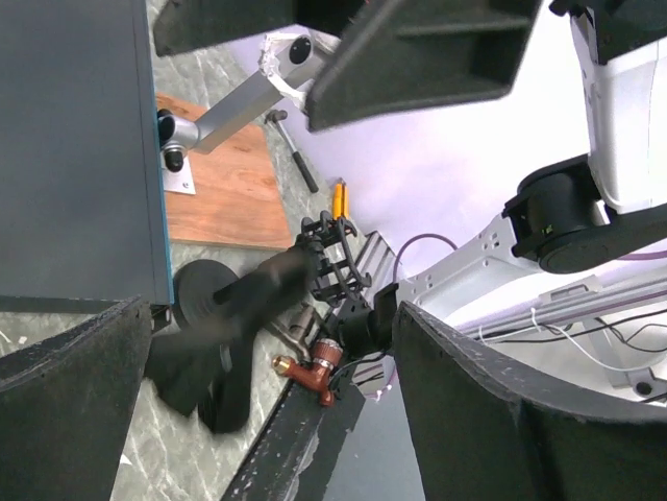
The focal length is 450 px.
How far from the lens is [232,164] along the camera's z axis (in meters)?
0.66

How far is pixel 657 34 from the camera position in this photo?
263mm

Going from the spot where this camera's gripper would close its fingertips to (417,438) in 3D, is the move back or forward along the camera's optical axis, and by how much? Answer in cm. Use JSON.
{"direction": "back", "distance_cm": 2.7}

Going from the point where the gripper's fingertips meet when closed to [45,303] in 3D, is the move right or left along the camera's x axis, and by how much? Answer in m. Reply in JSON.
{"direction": "left", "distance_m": 0.224}

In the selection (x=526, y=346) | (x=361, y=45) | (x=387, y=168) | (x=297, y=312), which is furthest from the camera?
(x=526, y=346)

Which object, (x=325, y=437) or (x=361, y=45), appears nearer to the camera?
(x=361, y=45)

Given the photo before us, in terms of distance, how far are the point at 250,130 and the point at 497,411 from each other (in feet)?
2.32

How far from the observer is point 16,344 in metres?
0.37

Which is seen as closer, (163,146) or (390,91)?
(390,91)

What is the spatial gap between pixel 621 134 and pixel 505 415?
13.14 inches

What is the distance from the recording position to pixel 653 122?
0.33m

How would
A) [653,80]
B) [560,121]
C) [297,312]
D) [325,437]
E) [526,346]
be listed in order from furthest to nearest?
[526,346] → [560,121] → [297,312] → [325,437] → [653,80]

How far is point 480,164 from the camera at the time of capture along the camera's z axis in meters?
0.80

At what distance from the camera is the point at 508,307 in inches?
37.13

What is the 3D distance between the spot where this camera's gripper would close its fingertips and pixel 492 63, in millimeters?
110

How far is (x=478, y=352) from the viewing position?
101 millimetres

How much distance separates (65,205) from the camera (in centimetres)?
38.8

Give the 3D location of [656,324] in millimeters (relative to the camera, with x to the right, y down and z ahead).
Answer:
(622, 143, 929)

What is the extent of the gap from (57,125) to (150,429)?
313 mm

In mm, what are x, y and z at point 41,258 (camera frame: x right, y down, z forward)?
(-246, 7, 354)

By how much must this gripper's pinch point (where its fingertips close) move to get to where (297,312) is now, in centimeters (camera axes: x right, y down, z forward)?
(-3.2, 7.1, 50.1)

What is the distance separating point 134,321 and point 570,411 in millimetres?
110

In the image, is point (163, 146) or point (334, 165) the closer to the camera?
point (163, 146)

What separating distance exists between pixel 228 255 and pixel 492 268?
0.33 metres

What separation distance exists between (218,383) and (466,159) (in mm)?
564

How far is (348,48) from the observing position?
121mm

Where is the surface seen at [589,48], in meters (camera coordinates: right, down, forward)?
(0.152, -0.121, 0.284)
